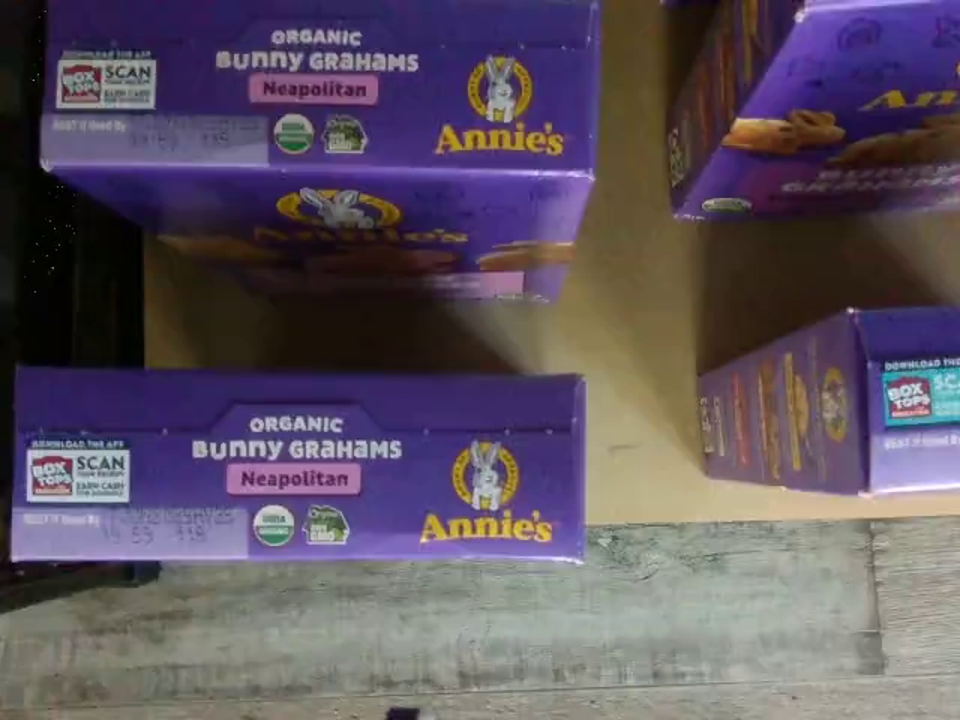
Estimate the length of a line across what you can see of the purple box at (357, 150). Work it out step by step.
Real size ≈ 13.6 cm
Edges: (42, 150), (594, 150)
Size in the image = 594 − 42 = 552 px
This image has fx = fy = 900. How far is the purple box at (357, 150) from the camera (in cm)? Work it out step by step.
Distance = focal length × real size / size in the image = 900 × 13.6 / 552 = 22.2 cm
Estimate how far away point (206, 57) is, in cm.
22.3
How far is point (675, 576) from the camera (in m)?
0.474
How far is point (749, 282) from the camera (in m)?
0.415
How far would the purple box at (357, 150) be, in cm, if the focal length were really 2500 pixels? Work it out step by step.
Distance = focal length × real size / size in the image = 2500 × 13.6 / 552 = 61.6 cm
